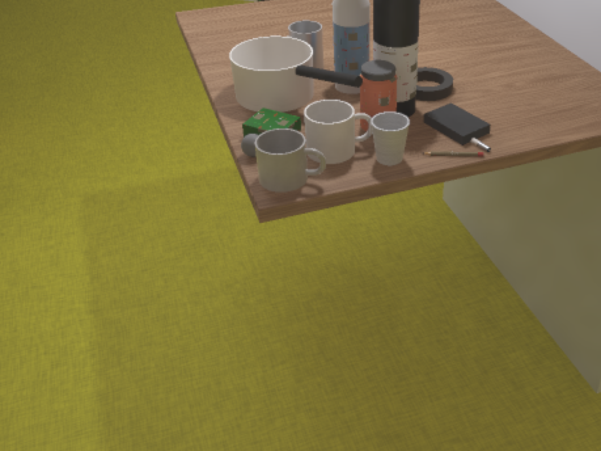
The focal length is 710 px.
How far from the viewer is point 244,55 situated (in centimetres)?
151.4

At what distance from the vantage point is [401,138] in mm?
1232

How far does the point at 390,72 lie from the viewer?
4.209 feet

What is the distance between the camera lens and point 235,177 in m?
2.781

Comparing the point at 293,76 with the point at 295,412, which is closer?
the point at 293,76

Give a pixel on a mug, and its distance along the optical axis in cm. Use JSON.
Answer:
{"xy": [288, 165], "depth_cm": 119.3}

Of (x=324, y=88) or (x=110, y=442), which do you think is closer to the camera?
(x=324, y=88)

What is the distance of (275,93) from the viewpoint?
1419 millimetres

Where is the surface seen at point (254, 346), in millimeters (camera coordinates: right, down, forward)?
(-129, 348, 2083)

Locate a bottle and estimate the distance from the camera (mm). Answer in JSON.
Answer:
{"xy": [398, 30], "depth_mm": 1285}

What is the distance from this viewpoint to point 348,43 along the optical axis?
1.428 metres

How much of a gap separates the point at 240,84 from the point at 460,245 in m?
1.200

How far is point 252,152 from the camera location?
129.5 centimetres

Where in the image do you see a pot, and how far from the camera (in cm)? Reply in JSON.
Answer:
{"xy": [279, 83], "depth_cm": 140.5}

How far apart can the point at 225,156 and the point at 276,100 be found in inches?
58.97

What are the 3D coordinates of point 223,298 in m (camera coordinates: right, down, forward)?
(-0.237, 0.224, 2.252)

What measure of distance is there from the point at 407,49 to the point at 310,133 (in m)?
0.253

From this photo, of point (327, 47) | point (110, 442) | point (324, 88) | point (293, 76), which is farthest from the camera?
point (110, 442)

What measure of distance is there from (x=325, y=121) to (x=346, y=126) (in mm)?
90

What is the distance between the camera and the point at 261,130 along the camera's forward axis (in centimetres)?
133.9
